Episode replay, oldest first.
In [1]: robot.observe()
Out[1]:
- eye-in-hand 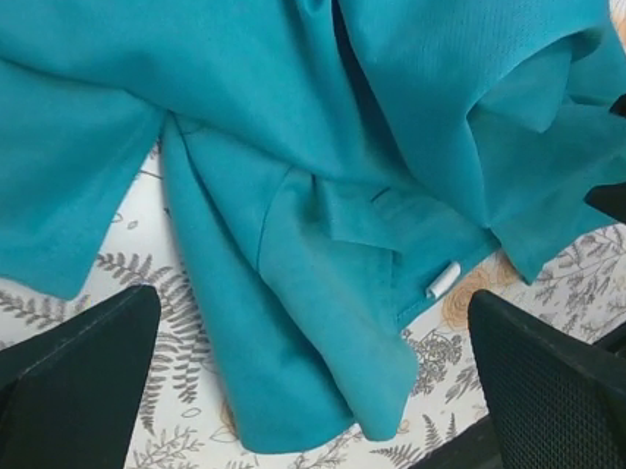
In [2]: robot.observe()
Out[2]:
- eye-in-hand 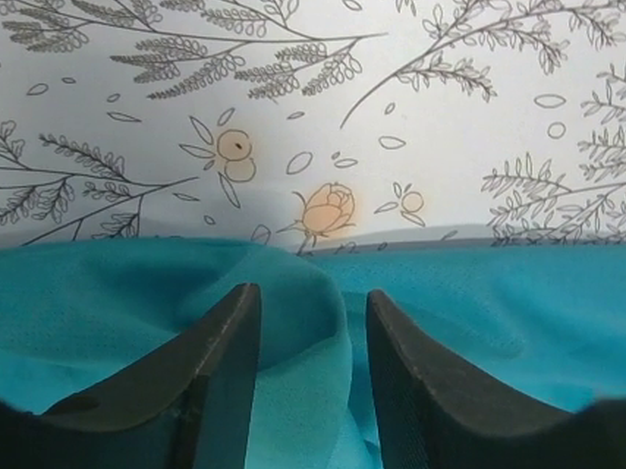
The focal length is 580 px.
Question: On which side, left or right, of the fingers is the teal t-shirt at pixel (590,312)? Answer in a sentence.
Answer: To bring the tool in line with the teal t-shirt at pixel (590,312), nudge it right.

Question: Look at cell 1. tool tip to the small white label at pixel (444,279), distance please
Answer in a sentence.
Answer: The straight-line distance between the gripper tips and the small white label at pixel (444,279) is 192 mm.

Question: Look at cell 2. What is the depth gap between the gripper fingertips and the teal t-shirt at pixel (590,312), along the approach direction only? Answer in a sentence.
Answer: Measured along the approach axis, the fingertips are short of the teal t-shirt at pixel (590,312) by 28 mm.

